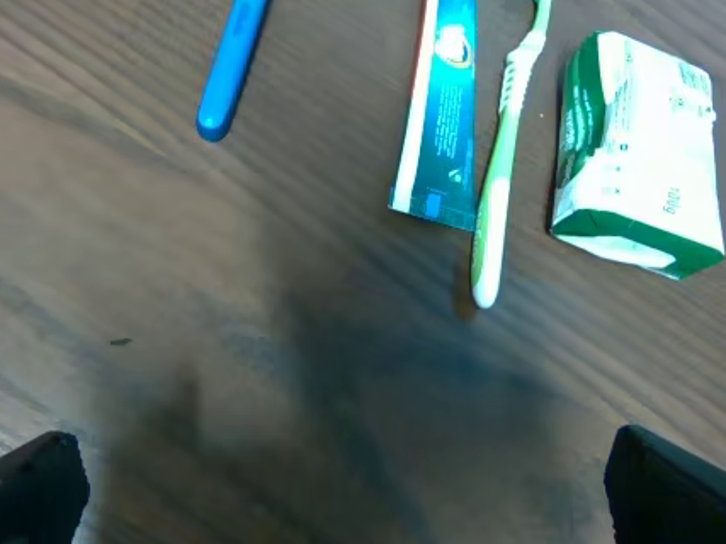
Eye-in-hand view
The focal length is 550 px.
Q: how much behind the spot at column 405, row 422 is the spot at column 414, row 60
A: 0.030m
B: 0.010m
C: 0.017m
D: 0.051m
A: D: 0.051m
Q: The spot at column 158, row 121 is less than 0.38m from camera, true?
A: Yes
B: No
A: A: Yes
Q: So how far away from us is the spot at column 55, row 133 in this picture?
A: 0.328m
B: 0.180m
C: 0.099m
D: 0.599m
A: B: 0.180m
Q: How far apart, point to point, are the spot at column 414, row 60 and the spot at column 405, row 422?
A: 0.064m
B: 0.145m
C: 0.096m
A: B: 0.145m
